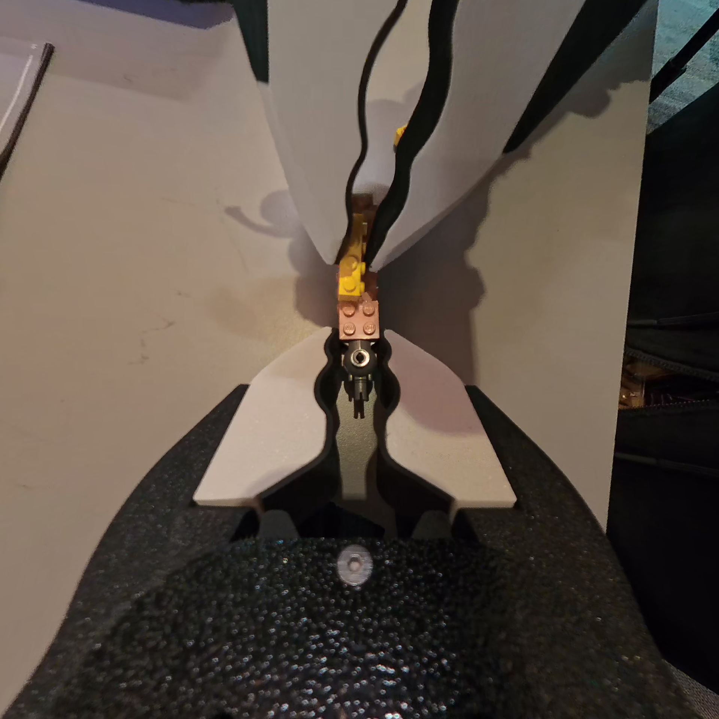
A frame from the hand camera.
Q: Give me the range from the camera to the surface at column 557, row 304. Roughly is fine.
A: 17cm.
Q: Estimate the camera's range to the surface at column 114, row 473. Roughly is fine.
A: 13cm from the camera.
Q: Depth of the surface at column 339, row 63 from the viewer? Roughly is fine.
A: The camera is 7cm from the surface at column 339, row 63.
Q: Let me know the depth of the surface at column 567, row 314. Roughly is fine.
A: The camera is 16cm from the surface at column 567, row 314.
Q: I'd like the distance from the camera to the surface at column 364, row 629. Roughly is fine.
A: Roughly 4cm.
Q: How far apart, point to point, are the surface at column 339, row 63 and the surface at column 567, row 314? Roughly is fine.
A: About 16cm.
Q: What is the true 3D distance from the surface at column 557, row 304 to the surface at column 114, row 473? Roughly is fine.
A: Straight line: 23cm.
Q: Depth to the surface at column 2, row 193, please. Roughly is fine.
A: It's about 15cm away.
